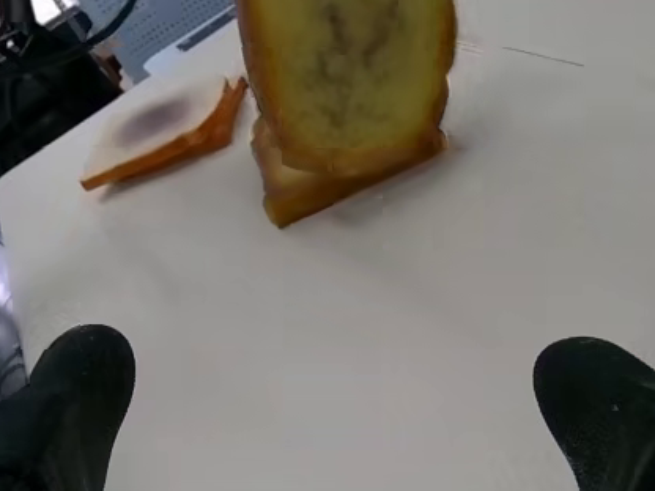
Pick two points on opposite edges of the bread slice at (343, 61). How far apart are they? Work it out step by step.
True size ≈ 12.1 cm
Endpoints: (246, 61), (452, 61)
Size in the image = 452 - 246 = 206 px
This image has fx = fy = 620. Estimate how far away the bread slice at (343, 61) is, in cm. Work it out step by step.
Distance from the camera = focal length × true size / size in the image = 620 × 12.1 / 206 = 36.4 cm
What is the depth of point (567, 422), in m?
0.095
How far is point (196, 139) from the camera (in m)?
0.521
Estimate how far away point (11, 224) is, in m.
0.634
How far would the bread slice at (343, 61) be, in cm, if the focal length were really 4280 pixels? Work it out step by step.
Distance from the camera = focal length × true size / size in the image = 4280 × 12.1 / 206 = 251.4 cm
